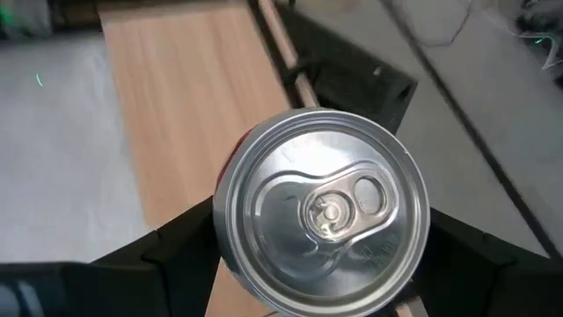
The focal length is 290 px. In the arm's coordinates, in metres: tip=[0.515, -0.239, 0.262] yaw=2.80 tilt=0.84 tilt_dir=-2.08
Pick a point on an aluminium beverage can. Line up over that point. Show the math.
Aluminium beverage can: pixel (320, 211)
Where the gripper would land: (310, 208)
Offset right in the image ≈ -0.005 m, ignoring height (the point only appears right of the landing spot because of the viewpoint)
Offset up in the image ≈ -0.009 m
Image right, in the arm's axes = (cos(yaw), sin(yaw)) = (cos(2.80), sin(2.80)) = (-0.942, 0.335)
Image up, in the arm's axes = (-sin(yaw), cos(yaw)) = (-0.335, -0.942)
Move = offset right × image right + offset up × image up = -0.005 × (-0.942, 0.335) + (-0.009) × (-0.335, -0.942) = (0.008, 0.007) m
New position = tip + move = (0.515, -0.239) + (0.008, 0.007) = (0.523, -0.232) m
Length of the move = √(0.008² + 0.007²) = 0.011 m
Lined up before moving (within 0.02 m)? 0.011 < 0.02, so yes
